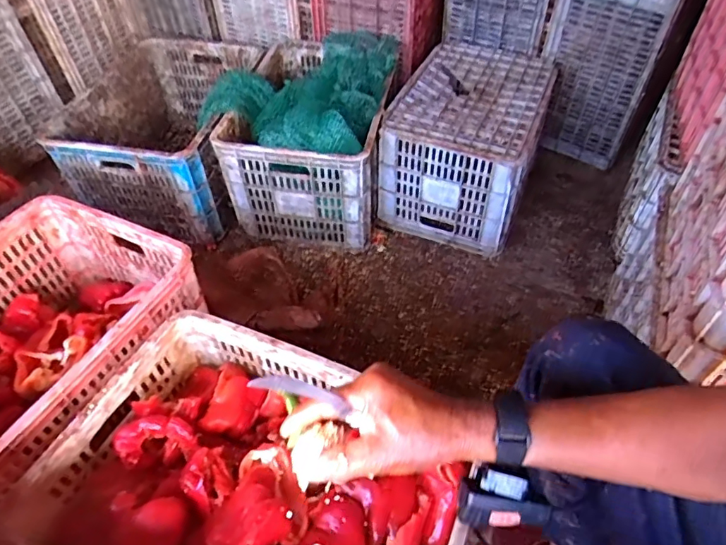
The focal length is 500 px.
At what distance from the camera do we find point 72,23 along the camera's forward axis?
1.48 metres

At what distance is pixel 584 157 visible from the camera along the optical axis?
1.44m

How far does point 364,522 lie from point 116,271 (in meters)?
0.76

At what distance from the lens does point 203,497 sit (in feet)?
2.10

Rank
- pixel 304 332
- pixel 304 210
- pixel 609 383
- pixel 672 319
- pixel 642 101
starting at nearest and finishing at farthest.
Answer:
pixel 609 383, pixel 672 319, pixel 304 332, pixel 304 210, pixel 642 101

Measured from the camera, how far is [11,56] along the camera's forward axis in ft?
4.51

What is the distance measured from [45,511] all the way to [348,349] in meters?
0.55

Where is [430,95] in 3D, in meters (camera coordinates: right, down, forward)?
(0.169, -0.442, 1.234)

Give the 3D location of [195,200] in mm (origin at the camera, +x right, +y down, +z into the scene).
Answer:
(-384, -165, 1177)

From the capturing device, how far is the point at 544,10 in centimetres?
125.7

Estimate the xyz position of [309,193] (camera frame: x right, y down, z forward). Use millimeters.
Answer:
(-120, -180, 1139)

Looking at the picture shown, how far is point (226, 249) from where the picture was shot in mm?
1243

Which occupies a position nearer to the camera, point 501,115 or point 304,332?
point 304,332

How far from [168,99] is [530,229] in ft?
3.89

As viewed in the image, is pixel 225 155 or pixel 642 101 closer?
pixel 225 155

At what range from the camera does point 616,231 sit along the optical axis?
1.24 meters

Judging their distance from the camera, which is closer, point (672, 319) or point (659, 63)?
point (672, 319)

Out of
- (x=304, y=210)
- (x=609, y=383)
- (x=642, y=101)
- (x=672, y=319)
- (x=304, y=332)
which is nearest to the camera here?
(x=609, y=383)

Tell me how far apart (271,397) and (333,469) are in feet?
1.29

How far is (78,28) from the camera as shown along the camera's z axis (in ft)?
4.93

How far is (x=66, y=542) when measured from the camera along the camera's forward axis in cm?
66.0

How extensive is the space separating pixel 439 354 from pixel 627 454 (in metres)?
0.68

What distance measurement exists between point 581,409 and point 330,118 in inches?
30.28
